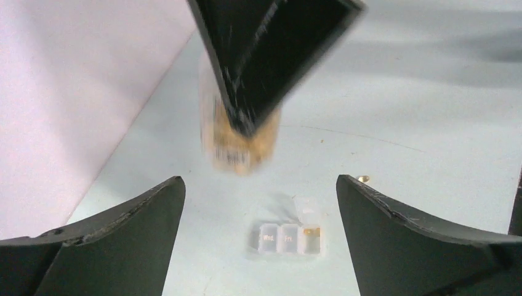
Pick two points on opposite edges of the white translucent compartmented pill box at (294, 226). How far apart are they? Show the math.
Actual size ≈ 8.8 cm
Edge pixels: (260, 226), (319, 226)
Size in pixels = 319 - 260 = 59 px
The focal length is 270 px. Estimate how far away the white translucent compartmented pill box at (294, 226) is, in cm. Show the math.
Distance = focal length × actual size / size in pixels = 270 × 8.8 / 59 = 40.3 cm
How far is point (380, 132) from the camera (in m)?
0.390
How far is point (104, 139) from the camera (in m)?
0.593
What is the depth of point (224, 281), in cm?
37.9
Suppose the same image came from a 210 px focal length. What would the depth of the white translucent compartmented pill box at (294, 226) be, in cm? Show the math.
Distance = focal length × actual size / size in pixels = 210 × 8.8 / 59 = 31.3 cm
